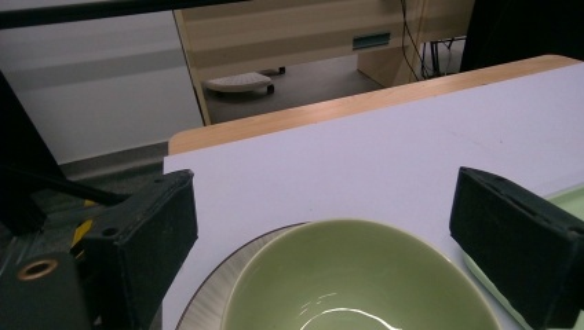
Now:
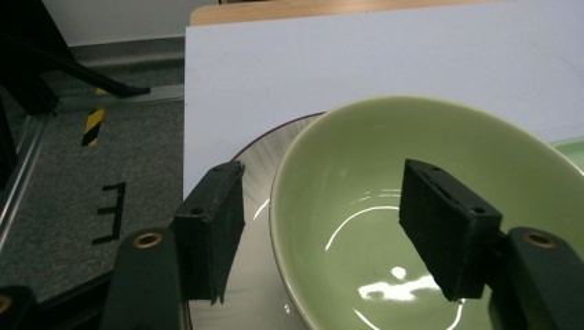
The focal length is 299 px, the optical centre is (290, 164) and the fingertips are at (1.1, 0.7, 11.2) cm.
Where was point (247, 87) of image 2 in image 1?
[217, 207]
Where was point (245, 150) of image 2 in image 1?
[212, 274]
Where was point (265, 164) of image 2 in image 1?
[228, 280]
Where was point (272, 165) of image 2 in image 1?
[233, 278]
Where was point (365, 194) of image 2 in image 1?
[319, 299]
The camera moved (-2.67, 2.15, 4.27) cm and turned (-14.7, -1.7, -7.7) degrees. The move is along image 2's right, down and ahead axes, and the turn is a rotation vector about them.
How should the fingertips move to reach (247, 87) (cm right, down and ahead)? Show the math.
In image 1: (217, 207)
Lens distortion: small
With the camera's turn undone = (217, 207) rotated by (14.7, 1.7, 7.7) degrees = (226, 121)
Shift in y = 121 - 87 = 34 px
Pixels from centre = 121 - 164 = -43 px
Depth = (focal length × move down - pixels from centre × move ahead) / shift = (299 × 2.15 - (-43) × 4.27) / 34 = (642.85 - (-183.61)) / 34 = 826.46 / 34 = 24.3 cm
Right of the camera = (x - centre x) × depth / focal length = (247 - 290) × 24.3 / 299 = -3.5 cm
Down from the camera = (y - centre y) × depth / focal length = (87 - 164) × 24.3 / 299 = -6.3 cm
Offset = (right, down, depth) - fingertips = (-3.5, -6.3, 24.3) - (1.1, 0.7, 11.2) = (-4.6, -7.0, 13.1) cm
Between the fingers? no
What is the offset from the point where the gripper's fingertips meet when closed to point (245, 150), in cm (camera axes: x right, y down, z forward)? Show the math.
In image 1: (212, 274)
Lens distortion: small
With the camera's turn undone = (212, 274) rotated by (14.7, 1.7, 7.7) degrees = (217, 183)
Shift in y = 183 - 150 = 33 px
Pixels from centre = 183 - 164 = 19 px
Depth = (focal length × move down - pixels from centre × move ahead) / shift = (299 × 2.15 - 19 × 4.27) / 33 = (642.85 - 81.13) / 33 = 561.72 / 33 = 17.0 cm
Right of the camera = (x - centre x) × depth / focal length = (245 - 290) × 17.0 / 299 = -2.6 cm
Down from the camera = (y - centre y) × depth / focal length = (150 - 164) × 17.0 / 299 = -0.8 cm
Offset = (right, down, depth) - fingertips = (-2.6, -0.8, 17.0) - (1.1, 0.7, 11.2) = (-3.7, -1.5, 5.8) cm
Between the fingers? no
